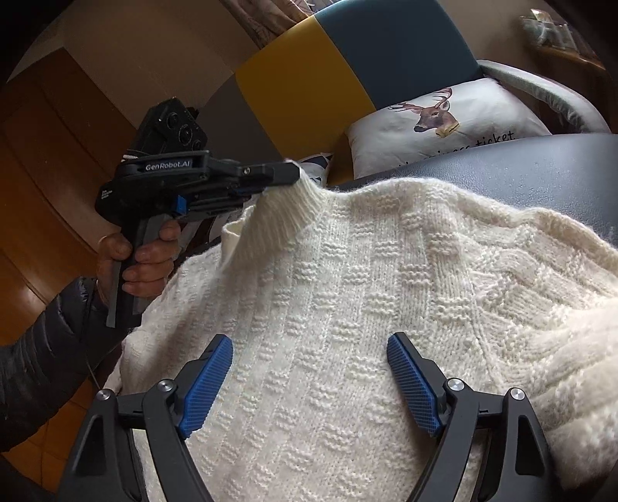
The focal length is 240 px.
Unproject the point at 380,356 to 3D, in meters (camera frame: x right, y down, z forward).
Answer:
(0.040, 0.047, 0.123)

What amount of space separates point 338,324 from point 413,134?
1.666ft

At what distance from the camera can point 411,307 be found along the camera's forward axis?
0.131 meters

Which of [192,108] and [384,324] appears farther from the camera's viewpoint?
[192,108]

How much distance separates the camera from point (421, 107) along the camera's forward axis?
438 mm

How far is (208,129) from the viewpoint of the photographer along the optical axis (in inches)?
33.45

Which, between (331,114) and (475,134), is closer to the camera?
(475,134)

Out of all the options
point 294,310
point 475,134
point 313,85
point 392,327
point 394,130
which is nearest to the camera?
point 392,327

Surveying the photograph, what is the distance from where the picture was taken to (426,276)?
0.438 feet

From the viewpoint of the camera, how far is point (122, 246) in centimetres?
16.3

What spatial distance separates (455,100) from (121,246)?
0.687m

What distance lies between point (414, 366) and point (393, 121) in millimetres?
604

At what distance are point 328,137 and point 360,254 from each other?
28.35 inches

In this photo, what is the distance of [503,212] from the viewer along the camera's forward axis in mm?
118

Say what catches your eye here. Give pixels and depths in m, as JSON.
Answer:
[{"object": "cream knitted sweater", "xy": [367, 278], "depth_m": 0.161}]

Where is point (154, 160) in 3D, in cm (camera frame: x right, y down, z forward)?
(-11.7, -8.5, 13.9)

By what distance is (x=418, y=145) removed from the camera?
0.440 metres

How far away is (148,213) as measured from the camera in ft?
0.562
